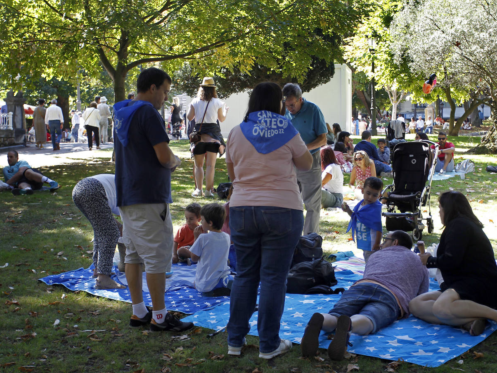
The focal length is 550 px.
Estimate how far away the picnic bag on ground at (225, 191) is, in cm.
1006.2
